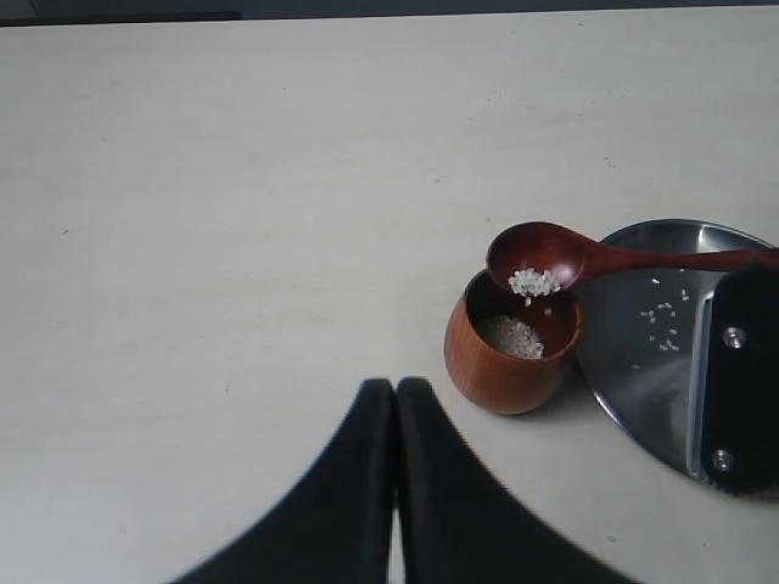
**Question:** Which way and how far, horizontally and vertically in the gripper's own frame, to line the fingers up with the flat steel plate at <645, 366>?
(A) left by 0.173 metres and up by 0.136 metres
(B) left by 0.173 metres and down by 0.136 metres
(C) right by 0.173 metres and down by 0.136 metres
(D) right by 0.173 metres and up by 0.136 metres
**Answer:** C

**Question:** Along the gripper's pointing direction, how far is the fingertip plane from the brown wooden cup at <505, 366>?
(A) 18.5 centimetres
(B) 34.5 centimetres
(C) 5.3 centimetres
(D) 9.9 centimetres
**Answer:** A

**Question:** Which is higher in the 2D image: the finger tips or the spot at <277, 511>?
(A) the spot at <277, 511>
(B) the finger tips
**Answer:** B

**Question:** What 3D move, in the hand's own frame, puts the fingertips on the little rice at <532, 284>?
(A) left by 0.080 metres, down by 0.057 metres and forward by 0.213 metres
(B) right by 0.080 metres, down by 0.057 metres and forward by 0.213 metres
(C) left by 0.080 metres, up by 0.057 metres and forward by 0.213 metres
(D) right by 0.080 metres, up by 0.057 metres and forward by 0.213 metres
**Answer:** B

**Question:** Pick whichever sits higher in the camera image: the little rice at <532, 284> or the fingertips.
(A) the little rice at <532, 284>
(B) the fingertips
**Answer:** A

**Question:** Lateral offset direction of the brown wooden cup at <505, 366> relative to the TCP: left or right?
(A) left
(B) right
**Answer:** B

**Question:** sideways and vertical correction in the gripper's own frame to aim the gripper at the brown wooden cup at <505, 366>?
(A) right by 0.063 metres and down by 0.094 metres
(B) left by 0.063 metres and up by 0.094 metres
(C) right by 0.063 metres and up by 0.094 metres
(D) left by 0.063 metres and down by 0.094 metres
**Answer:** A

